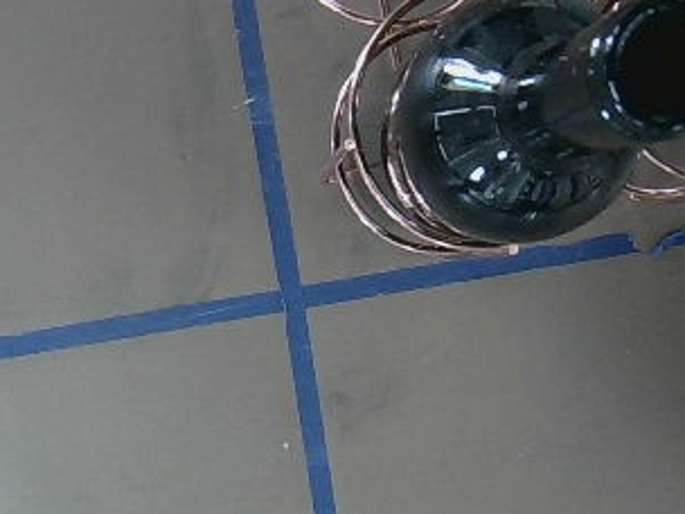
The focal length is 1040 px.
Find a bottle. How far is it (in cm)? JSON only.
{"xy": [528, 104], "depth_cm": 26.5}
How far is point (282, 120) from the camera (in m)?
0.449
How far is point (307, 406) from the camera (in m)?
0.466
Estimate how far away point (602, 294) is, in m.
0.463
